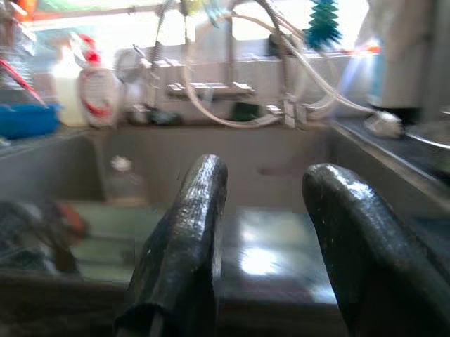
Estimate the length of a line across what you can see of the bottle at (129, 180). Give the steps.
Real span ≈ 7.0 cm
Opposite edges: (109, 180), (144, 180)
Apparent span = 144 − 109 = 35 px
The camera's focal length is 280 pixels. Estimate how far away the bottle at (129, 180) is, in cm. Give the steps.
Depth = focal length × real span / apparent span = 280 × 7.0 / 35 = 56.0 cm
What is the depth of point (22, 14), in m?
0.582
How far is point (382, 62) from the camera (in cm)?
45.6
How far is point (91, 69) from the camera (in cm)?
60.3
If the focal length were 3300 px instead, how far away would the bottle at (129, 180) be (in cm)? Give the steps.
Depth = focal length × real span / apparent span = 3300 × 7.0 / 35 = 660.0 cm
